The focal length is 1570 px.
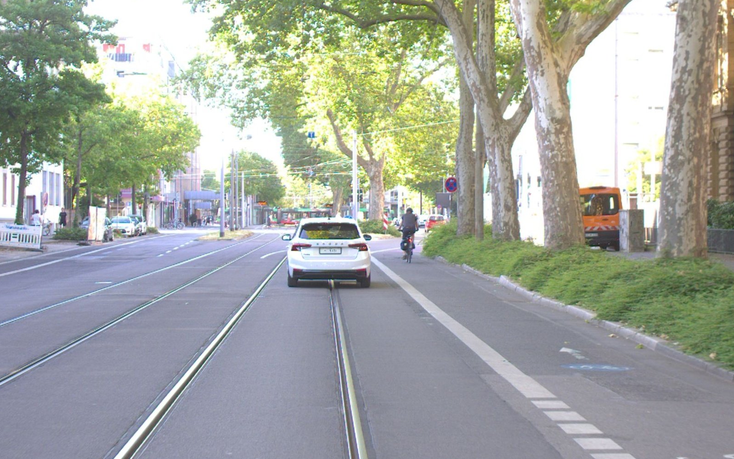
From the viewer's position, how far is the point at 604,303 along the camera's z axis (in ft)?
78.5

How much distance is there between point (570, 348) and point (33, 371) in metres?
6.60

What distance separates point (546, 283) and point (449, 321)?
8.01 m

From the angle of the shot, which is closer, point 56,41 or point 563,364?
point 563,364

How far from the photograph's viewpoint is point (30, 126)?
67.6 m

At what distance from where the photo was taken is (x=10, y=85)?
6667 cm

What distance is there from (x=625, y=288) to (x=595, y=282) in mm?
2168

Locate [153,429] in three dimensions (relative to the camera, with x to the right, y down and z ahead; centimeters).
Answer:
(-152, 141, 1120)

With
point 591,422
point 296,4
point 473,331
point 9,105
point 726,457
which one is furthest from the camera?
point 9,105

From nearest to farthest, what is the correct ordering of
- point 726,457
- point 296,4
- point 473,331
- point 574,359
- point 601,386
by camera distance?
point 726,457 < point 601,386 < point 574,359 < point 473,331 < point 296,4

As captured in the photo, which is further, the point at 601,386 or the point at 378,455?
the point at 601,386

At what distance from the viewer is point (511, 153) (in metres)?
43.8

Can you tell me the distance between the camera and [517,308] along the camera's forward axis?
2651cm

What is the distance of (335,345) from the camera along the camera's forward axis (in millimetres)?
18326

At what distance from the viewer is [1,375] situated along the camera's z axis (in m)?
14.7

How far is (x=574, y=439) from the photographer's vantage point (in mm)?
10767

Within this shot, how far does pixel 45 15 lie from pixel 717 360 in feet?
181

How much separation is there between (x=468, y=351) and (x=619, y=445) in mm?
7052

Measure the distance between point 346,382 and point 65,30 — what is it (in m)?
56.1

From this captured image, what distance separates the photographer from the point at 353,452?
1006 cm

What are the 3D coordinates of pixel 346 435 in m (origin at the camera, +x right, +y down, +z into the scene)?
(-0.14, 1.42, 10.91)

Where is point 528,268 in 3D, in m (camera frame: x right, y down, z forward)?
(3.41, 0.82, 33.37)

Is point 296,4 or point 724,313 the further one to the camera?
point 296,4
